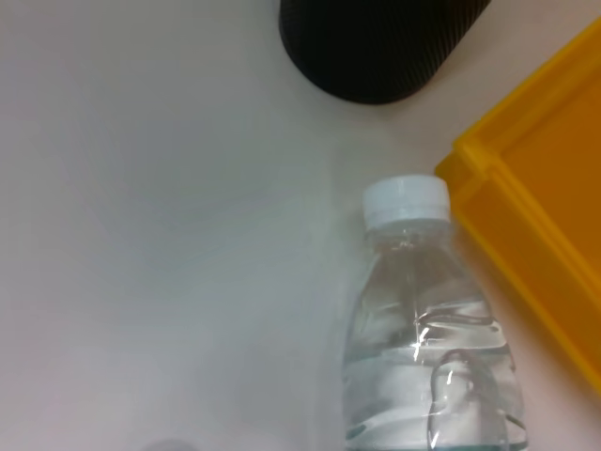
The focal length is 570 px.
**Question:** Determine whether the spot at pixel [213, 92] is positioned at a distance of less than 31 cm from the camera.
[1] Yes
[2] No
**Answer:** [1] Yes

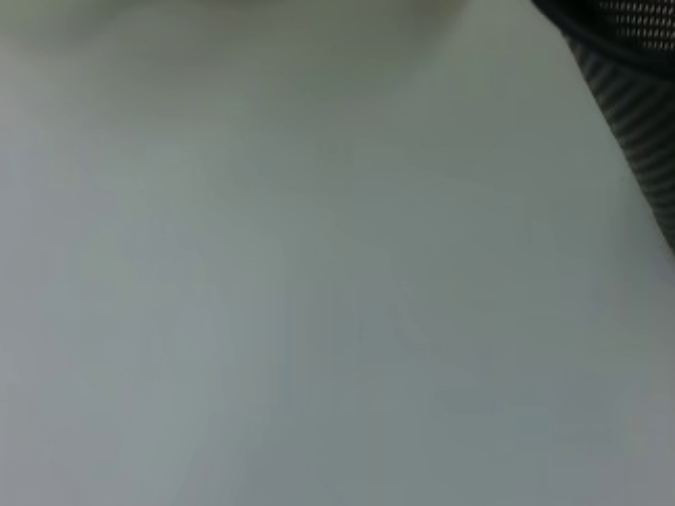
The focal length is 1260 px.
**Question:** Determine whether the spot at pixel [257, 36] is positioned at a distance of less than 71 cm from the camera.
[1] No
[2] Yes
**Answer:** [2] Yes

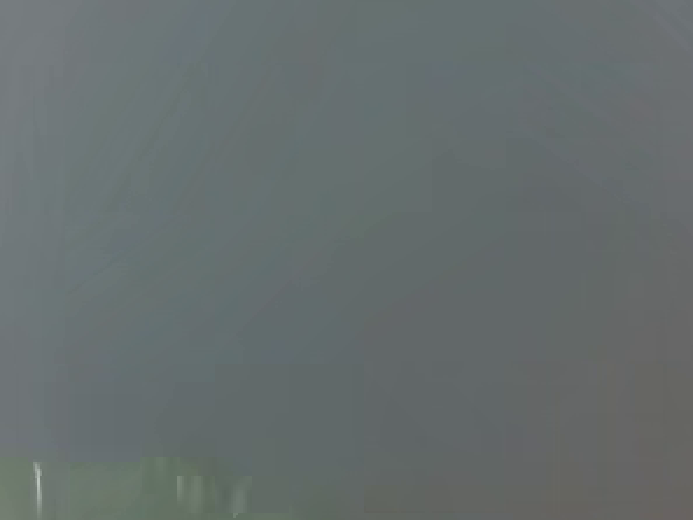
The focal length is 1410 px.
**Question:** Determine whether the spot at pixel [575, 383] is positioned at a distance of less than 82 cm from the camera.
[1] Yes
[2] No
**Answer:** [1] Yes

